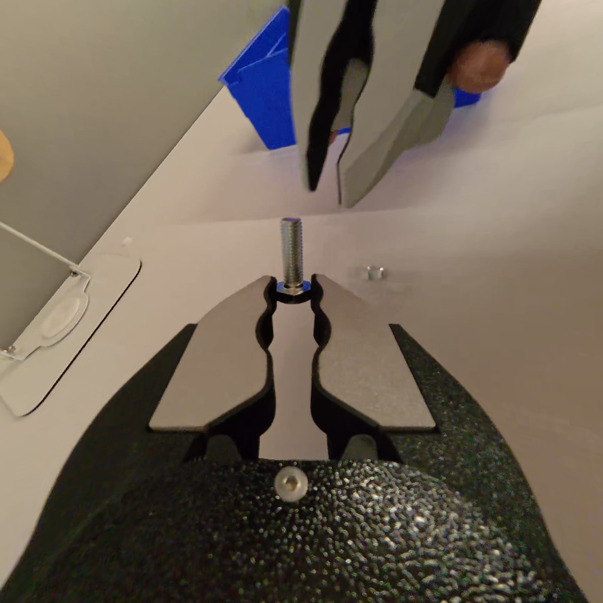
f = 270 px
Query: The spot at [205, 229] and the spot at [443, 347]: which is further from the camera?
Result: spot at [205, 229]
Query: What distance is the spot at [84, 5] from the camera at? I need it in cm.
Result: 43.7
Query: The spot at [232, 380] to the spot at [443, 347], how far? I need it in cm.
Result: 13.8
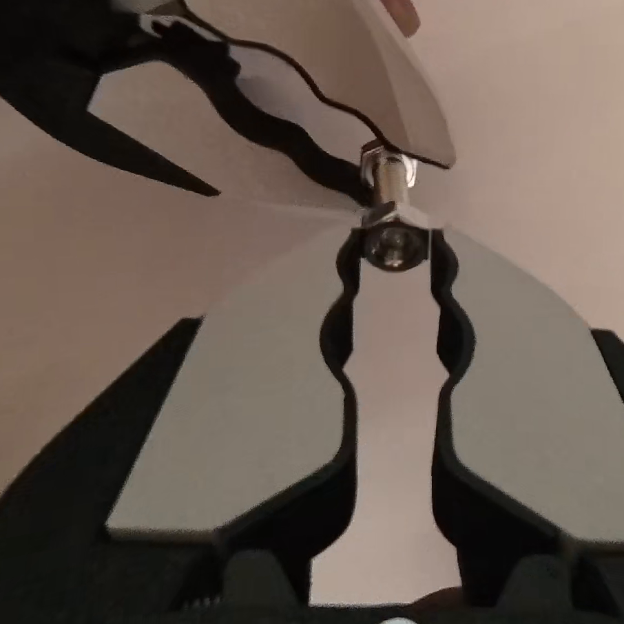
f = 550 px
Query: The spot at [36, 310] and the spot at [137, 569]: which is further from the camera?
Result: spot at [36, 310]
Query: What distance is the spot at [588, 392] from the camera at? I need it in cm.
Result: 7.5
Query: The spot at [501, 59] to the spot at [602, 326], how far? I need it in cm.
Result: 12.8
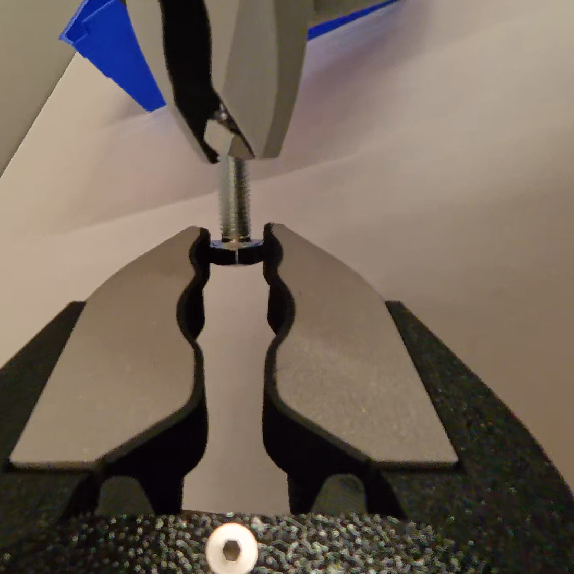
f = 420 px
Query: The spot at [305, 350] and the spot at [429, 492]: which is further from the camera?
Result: spot at [305, 350]
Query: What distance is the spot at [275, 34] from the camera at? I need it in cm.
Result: 8.7
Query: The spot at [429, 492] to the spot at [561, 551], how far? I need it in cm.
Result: 1.6
